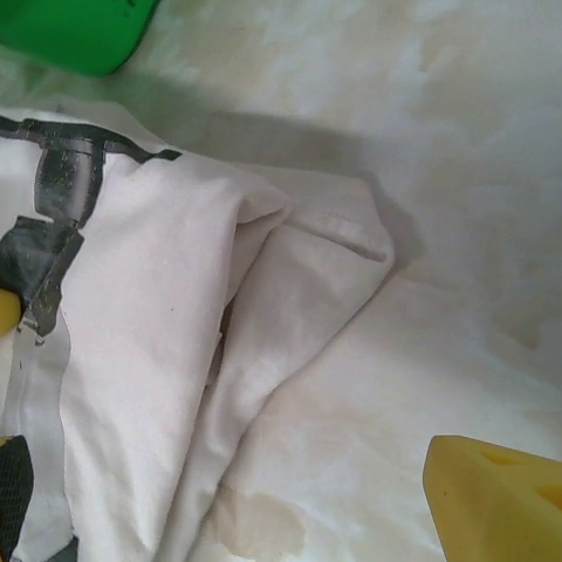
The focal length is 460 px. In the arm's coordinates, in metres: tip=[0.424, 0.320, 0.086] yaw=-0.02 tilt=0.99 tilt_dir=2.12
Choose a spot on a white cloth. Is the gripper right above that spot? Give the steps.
White cloth: at (197, 240)
Going straight down, the gripper lands at: (367, 453)
Offset right in the picture ≈ -0.029 m
Offset up in the picture ≈ 0.064 m
Picture right, in the arm's axes = (cos(yaw), sin(yaw)) = (cos(-0.02), sin(-0.02)) = (1.000, -0.020)
Picture up, in the arm's axes = (-sin(yaw), cos(yaw)) = (0.020, 1.000)
Move = offset right × picture right + offset up × picture up = -0.029 × (1.000, -0.020) + 0.064 × (0.020, 1.000) = (-0.028, 0.065) m
New position = tip + move = (0.424, 0.320) + (-0.028, 0.065) = (0.396, 0.385) m
Distance to move = √((-0.028)² + 0.065²) = 0.071 m
Lined up (within 0.02 m)? 0.071 ≥ 0.02, so no
